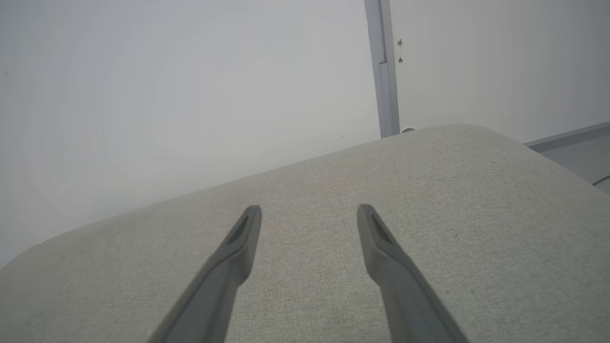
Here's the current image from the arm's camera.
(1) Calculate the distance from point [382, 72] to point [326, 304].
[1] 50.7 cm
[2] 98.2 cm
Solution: [1] 50.7 cm
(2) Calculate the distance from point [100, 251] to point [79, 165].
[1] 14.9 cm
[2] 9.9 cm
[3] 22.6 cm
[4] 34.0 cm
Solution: [4] 34.0 cm
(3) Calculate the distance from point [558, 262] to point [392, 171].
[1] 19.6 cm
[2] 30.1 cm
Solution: [1] 19.6 cm
